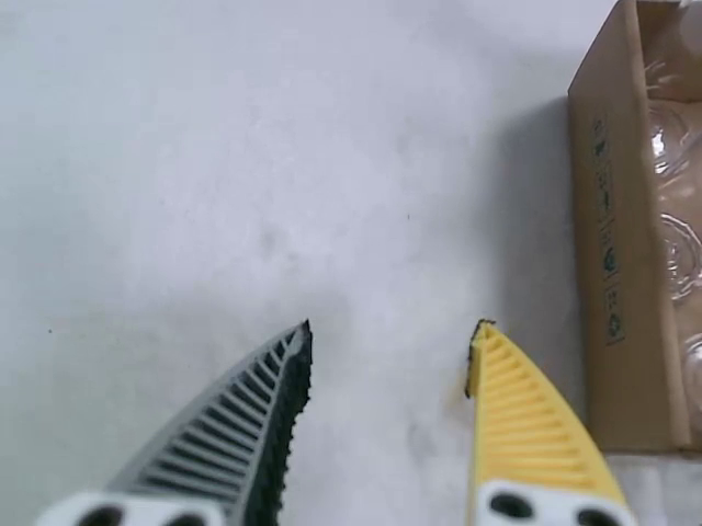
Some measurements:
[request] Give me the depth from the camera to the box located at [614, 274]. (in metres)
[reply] about 0.162 metres
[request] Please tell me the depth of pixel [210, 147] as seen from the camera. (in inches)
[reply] about 8.8 inches
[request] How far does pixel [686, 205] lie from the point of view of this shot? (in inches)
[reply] about 7.8 inches
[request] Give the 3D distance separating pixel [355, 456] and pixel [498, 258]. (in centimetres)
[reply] about 9.4 centimetres
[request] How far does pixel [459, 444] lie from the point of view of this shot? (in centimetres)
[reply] about 17.3 centimetres
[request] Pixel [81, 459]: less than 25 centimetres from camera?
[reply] yes
